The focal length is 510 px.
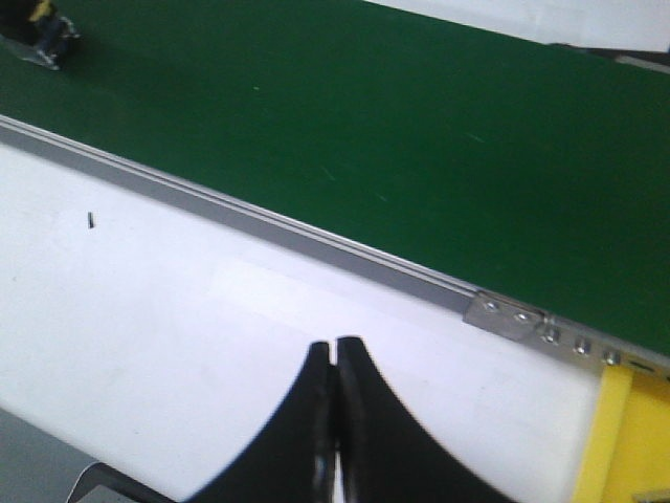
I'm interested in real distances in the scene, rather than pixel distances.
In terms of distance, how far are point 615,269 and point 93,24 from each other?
0.35 metres

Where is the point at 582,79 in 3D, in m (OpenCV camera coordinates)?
(0.140, -0.089, 0.289)

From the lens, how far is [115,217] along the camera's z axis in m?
0.38

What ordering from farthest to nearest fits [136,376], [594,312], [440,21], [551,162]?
[136,376], [440,21], [551,162], [594,312]

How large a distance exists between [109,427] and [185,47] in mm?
244

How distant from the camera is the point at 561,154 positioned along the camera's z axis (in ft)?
0.91

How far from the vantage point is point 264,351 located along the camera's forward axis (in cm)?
33.2

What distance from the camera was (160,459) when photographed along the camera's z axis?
12.47 inches

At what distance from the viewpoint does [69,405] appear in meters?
0.34

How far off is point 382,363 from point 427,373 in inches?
1.10

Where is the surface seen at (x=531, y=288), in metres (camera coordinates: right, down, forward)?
(0.098, 0.024, 0.255)

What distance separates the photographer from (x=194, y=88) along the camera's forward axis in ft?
1.04

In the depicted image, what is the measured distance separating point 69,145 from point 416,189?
0.22 m

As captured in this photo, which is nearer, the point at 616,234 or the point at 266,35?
the point at 616,234

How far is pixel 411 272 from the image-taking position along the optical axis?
10.98 inches

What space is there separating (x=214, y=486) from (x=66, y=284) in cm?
34.8

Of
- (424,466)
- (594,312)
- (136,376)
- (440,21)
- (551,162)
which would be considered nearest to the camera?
(424,466)

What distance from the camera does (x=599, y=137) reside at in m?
0.28

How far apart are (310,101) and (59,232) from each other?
0.715ft

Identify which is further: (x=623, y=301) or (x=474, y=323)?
(x=474, y=323)

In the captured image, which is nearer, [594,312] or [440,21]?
[594,312]

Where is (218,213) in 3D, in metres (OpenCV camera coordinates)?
(-0.079, -0.018, 0.358)

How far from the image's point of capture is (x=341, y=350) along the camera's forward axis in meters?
0.11
